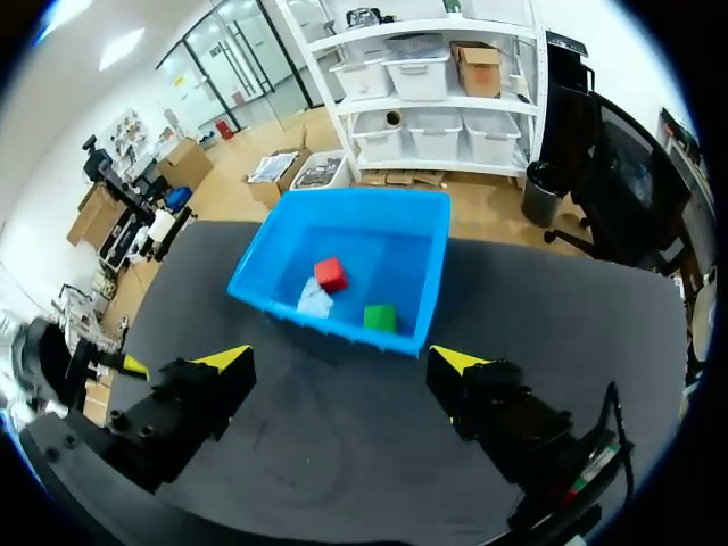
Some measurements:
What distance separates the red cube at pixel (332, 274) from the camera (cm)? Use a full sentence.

The range from the camera to the red cube at pixel (332, 274) is 27.2 centimeters.

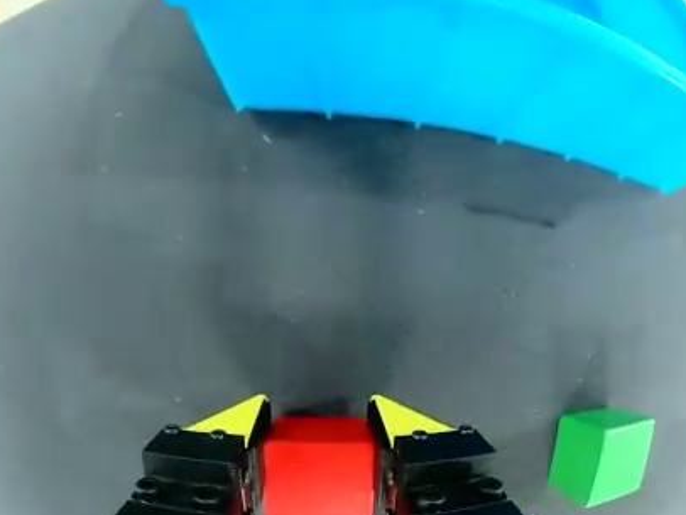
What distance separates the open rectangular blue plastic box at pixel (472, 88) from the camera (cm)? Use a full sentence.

The range from the camera to the open rectangular blue plastic box at pixel (472, 88) is 10.3 centimeters.

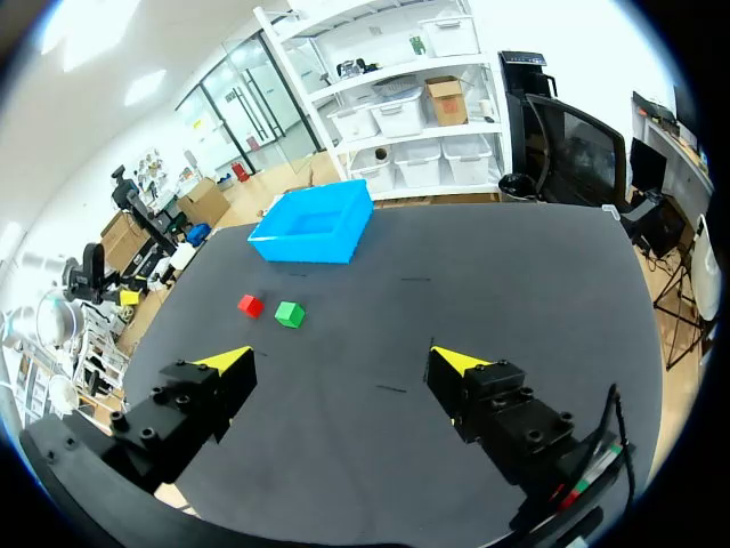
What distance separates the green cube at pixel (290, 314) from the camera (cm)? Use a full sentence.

The range from the camera to the green cube at pixel (290, 314) is 35.1 centimeters.

